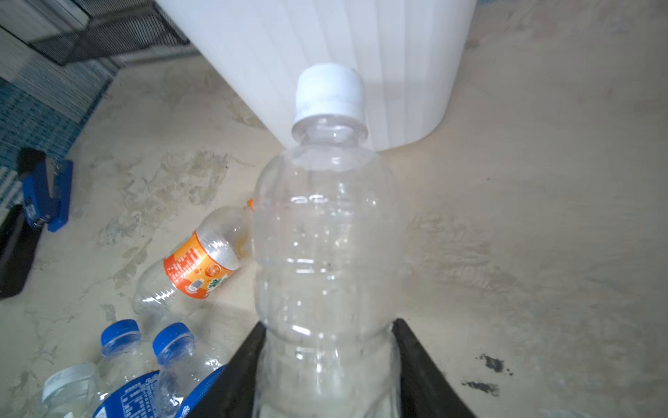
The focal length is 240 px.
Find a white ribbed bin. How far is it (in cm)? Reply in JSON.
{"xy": [400, 41], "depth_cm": 14.9}
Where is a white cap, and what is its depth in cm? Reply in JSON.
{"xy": [330, 86], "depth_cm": 8.9}
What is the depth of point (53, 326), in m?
0.32
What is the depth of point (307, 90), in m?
0.09
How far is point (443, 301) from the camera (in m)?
0.20
